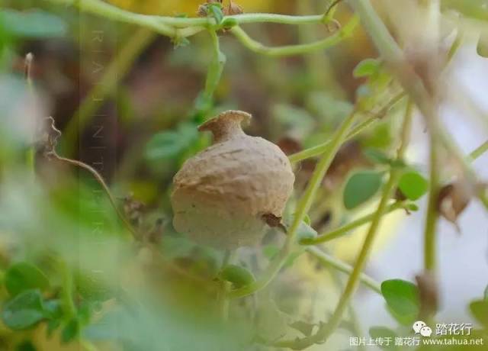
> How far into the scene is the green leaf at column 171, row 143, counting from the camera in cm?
approximately 14.1 cm
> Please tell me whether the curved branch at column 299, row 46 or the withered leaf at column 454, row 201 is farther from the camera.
the curved branch
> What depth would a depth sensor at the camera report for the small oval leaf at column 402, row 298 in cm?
approximately 11.8 cm
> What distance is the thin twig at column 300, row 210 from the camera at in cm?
approximately 11.5 cm
